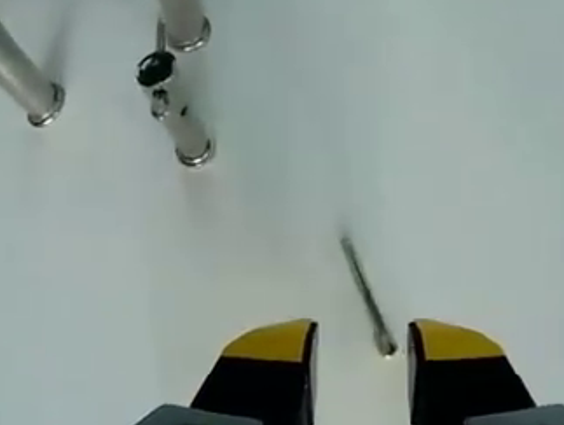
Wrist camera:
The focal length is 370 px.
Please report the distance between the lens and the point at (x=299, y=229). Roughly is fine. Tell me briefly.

The estimated depth of the point at (x=299, y=229) from the camera is 15 centimeters.

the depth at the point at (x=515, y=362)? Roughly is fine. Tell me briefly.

The depth of the point at (x=515, y=362) is 14 centimeters.

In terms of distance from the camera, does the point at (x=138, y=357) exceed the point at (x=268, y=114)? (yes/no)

No

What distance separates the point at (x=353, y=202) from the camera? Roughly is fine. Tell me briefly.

The point at (x=353, y=202) has a depth from the camera of 16 centimeters.

